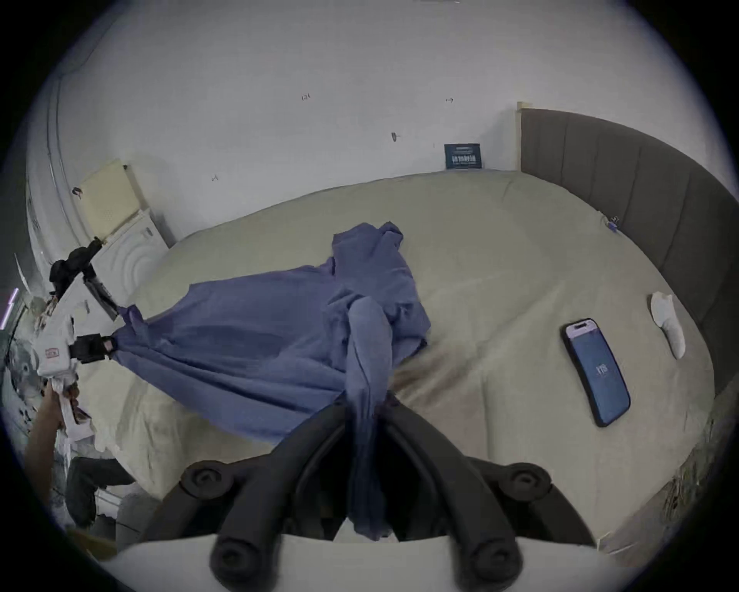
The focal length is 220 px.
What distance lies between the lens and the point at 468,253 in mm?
368

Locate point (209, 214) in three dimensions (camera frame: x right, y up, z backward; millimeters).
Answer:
(-1000, 511, -1066)

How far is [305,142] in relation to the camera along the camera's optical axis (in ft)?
2.707

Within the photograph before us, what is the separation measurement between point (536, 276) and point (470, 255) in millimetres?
124

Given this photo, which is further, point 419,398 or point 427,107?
point 427,107

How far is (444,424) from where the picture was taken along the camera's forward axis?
7.62 inches

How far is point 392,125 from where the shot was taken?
76.7 cm

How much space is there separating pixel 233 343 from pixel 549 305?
0.457 meters

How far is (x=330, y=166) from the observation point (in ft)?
2.994

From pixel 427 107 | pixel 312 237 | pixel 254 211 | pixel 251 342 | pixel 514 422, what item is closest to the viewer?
pixel 514 422

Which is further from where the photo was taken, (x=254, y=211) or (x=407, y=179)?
(x=254, y=211)

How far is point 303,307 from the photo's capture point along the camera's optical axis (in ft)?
1.019

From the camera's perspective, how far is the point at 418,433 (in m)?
0.067

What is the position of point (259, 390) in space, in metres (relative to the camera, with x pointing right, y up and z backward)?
(-0.119, -0.101, -0.203)

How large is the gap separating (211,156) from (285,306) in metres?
1.178

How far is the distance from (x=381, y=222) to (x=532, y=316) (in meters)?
0.398

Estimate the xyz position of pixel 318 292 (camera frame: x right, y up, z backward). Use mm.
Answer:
(-78, 6, -330)

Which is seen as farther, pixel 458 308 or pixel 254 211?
pixel 254 211

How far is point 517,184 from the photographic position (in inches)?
22.44

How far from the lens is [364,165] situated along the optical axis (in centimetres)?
90.7

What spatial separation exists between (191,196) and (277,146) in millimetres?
686

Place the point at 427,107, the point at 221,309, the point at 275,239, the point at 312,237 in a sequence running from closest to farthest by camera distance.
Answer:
the point at 221,309
the point at 312,237
the point at 275,239
the point at 427,107

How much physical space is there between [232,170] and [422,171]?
3.241ft
